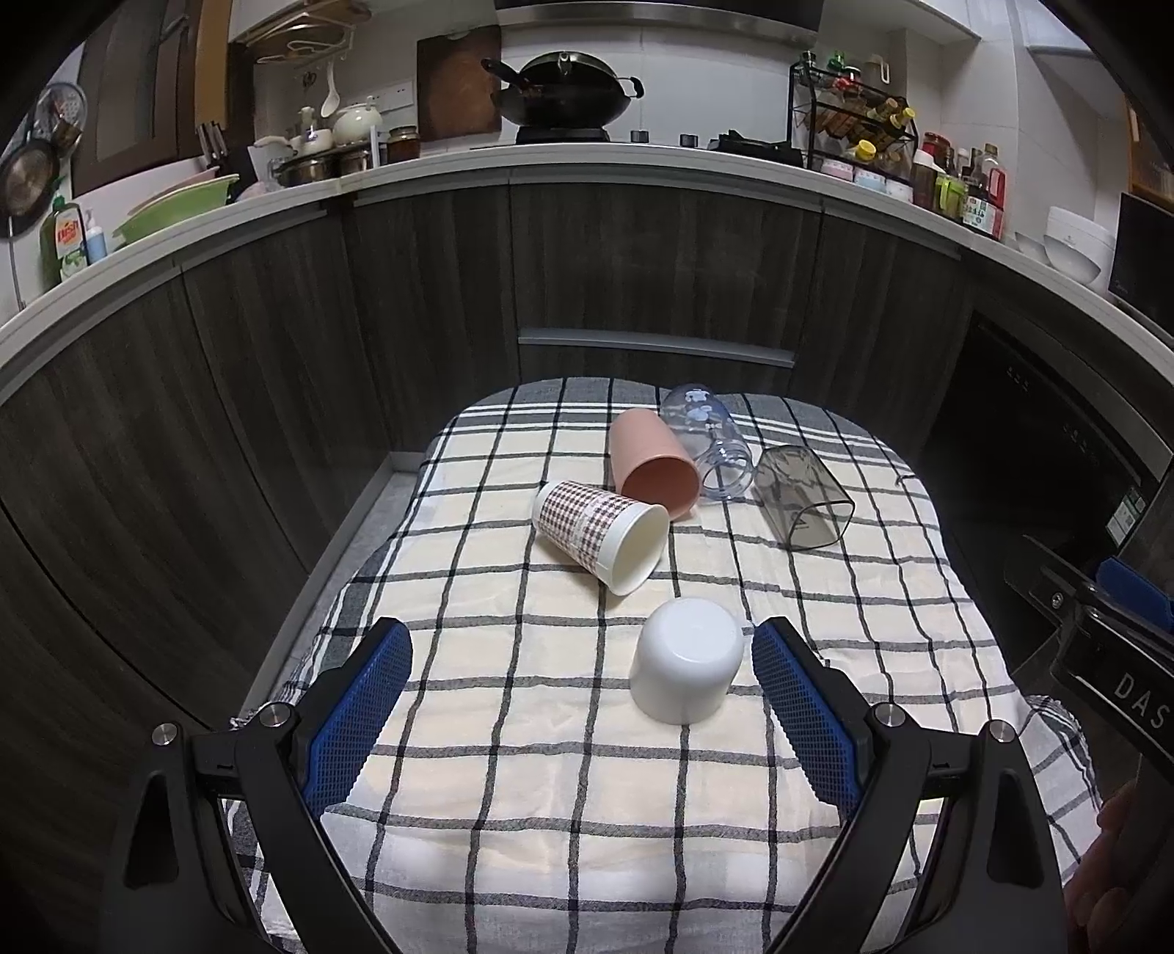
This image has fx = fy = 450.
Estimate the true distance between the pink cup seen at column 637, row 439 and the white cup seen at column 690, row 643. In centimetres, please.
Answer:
about 21.0 cm
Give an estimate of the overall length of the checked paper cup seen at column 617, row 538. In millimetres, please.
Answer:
about 110 mm
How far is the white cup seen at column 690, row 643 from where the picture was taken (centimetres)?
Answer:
about 24.2 cm
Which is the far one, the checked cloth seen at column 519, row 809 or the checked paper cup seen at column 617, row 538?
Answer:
the checked paper cup
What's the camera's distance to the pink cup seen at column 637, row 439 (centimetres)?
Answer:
about 40.1 cm
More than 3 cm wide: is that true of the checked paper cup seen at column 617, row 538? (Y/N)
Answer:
Y
